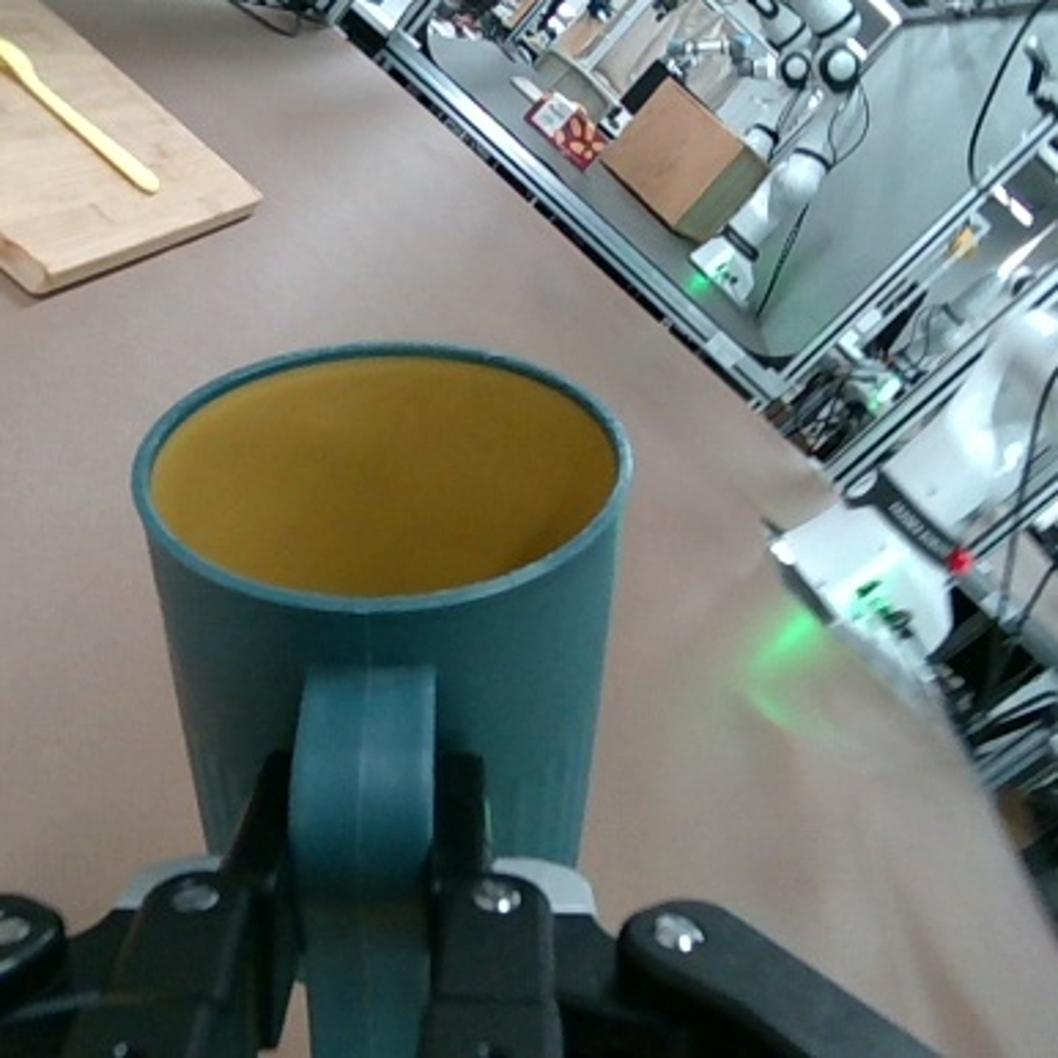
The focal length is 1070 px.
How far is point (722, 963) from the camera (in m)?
0.104
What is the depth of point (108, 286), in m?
0.591
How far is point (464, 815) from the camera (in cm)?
13.8
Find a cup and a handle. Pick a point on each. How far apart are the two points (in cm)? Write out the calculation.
Cup: at (382, 524), depth ≈ 19.8 cm
Handle: at (363, 744), depth ≈ 12.8 cm
Offset across the image ≈ 1.9 cm
Depth offset = 19.8 - 12.8 = 7.0 cm
Straight-line distance = √(offset across the image² + depth offset²) = √(1.9² + 7.0²) = 7.3 cm
